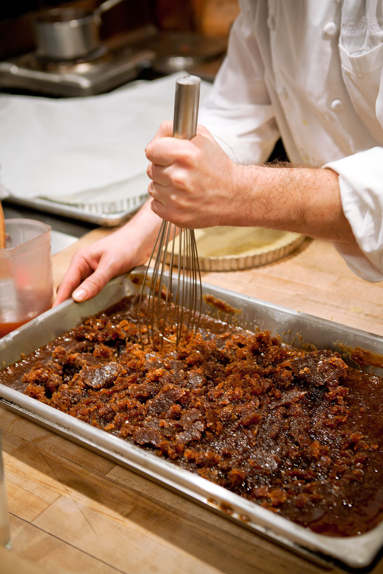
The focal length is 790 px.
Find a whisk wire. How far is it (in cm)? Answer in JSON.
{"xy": [187, 250], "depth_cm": 120.6}
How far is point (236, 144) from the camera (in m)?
1.33
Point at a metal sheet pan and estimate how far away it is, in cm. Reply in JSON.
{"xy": [85, 211], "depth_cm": 144.7}
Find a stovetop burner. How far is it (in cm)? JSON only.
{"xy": [70, 64], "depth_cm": 199.7}
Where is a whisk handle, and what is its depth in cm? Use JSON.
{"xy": [186, 106], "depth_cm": 92.3}
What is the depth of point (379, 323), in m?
1.19
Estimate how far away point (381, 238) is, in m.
0.99
